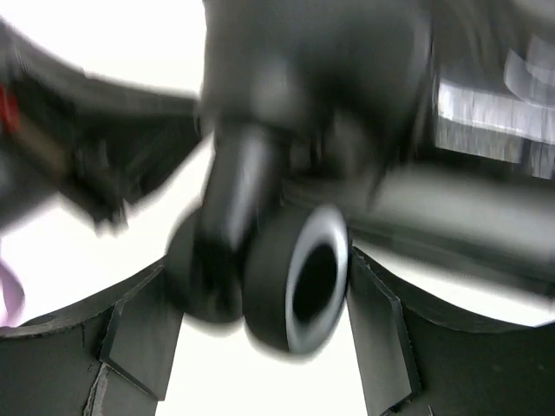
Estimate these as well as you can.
From where this photo was taken, how far away is the spot at [192, 355]? Use inches. Reply in plain English. Around 12.1in.
From the camera's point of view, which is nearer: the spot at [287, 374] or the spot at [274, 144]? Reply in plain English. It looks like the spot at [274, 144] is nearer.
Now find how far the spot at [257, 334] is from the spot at [166, 166]. Use inches. Reply in plain English. ~5.2in
